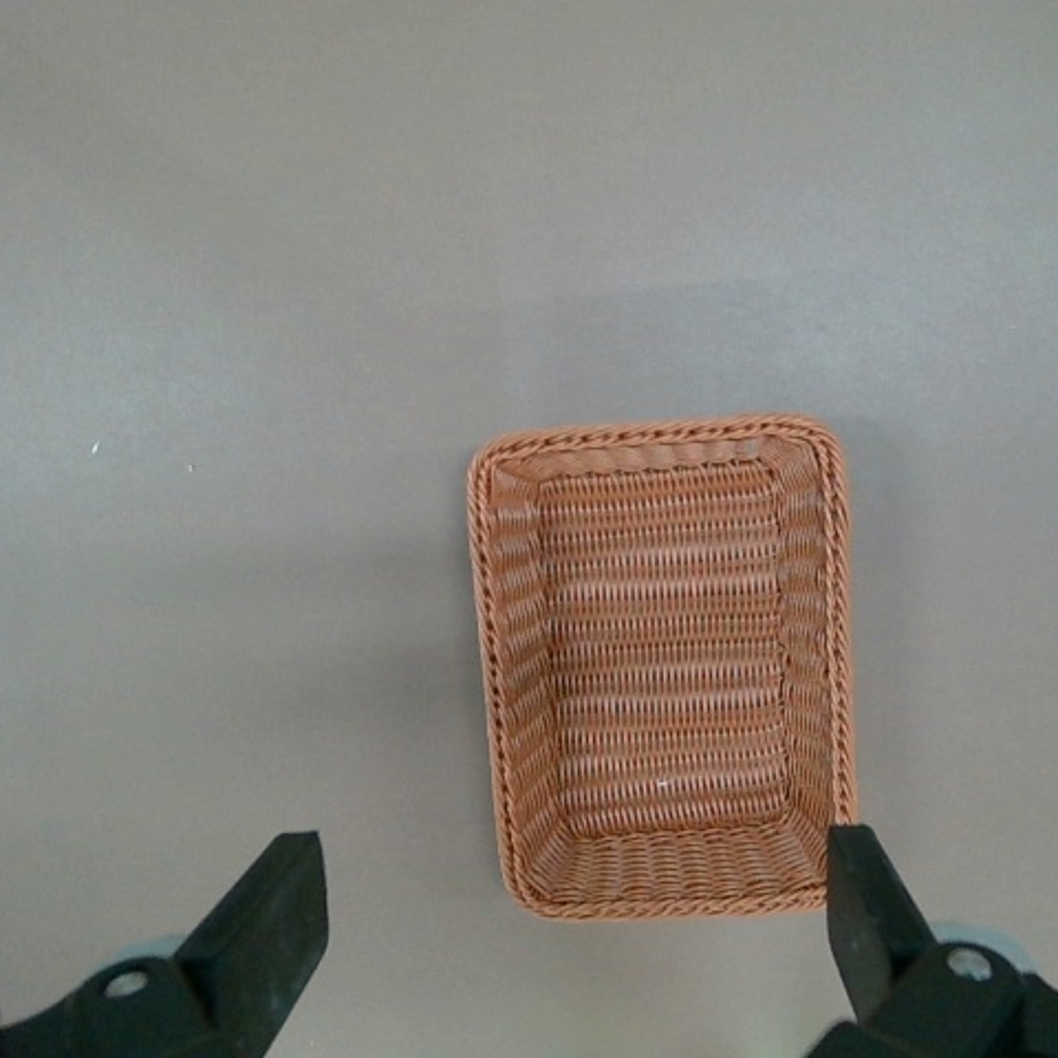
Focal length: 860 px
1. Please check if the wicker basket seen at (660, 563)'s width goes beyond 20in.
no
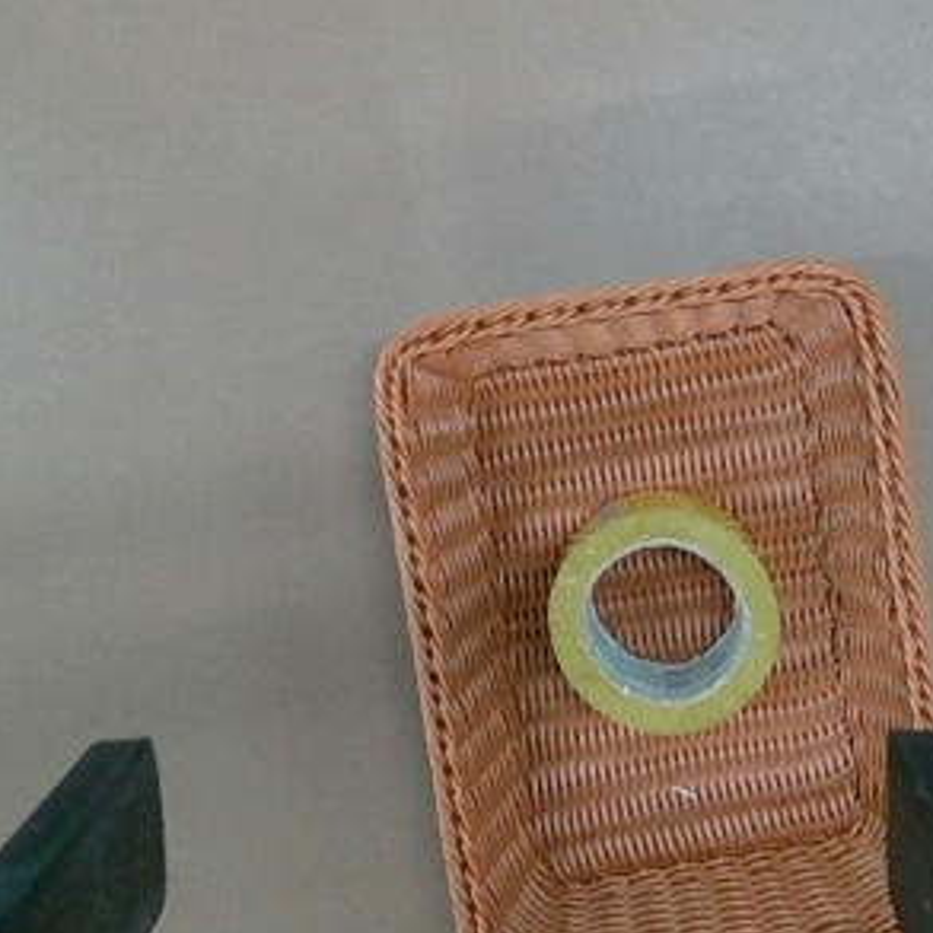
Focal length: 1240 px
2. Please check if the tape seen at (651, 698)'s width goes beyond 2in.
yes
